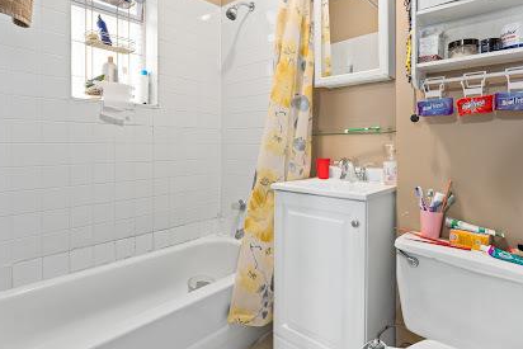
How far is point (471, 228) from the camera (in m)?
1.18
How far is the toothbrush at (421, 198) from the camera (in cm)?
129.6
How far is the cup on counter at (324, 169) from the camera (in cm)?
175.0
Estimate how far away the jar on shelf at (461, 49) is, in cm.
116.1
